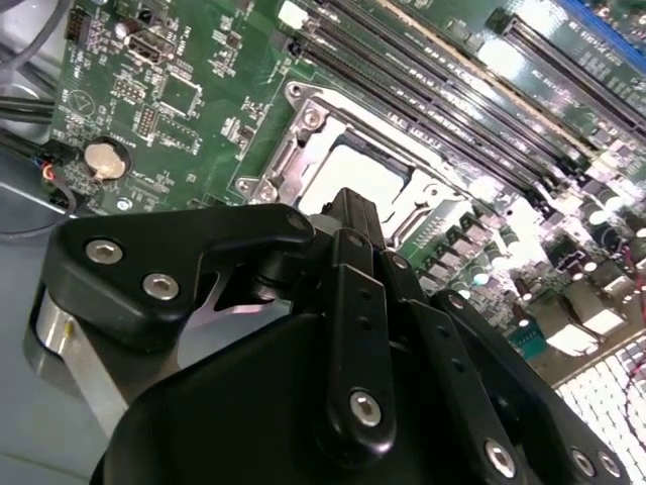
How far are the surface at x=217, y=129 and the chip at x=356, y=174 from each other?
1) 180 mm
2) 45 mm
3) 113 mm
4) 71 mm
-> 4) 71 mm
What's the range from the camera to the surface at x=108, y=98?
1) 359 mm
2) 686 mm
3) 188 mm
-> 3) 188 mm
What is the depth value of the chip at x=356, y=174?
1) 301 mm
2) 194 mm
3) 724 mm
4) 467 mm
-> 2) 194 mm
Estimate how far the surface at x=310, y=416 lies from the surface at x=426, y=290 in the physical scene.
1) 172 mm
2) 62 mm
3) 287 mm
4) 103 mm
-> 1) 172 mm
Tell me how far it is between the surface at x=108, y=98 and the surface at x=576, y=342.
1) 516 mm
2) 276 mm
-> 2) 276 mm
The surface at x=252, y=403 to the surface at x=138, y=234, how far?
1) 43 mm
2) 26 mm
-> 1) 43 mm
Guess how far the surface at x=426, y=290 is from the lens.
1) 227 mm
2) 409 mm
3) 735 mm
-> 1) 227 mm
Along the viewing direction, how far away is the surface at x=217, y=129?
1) 127 mm
2) 194 mm
3) 452 mm
4) 296 mm
-> 2) 194 mm
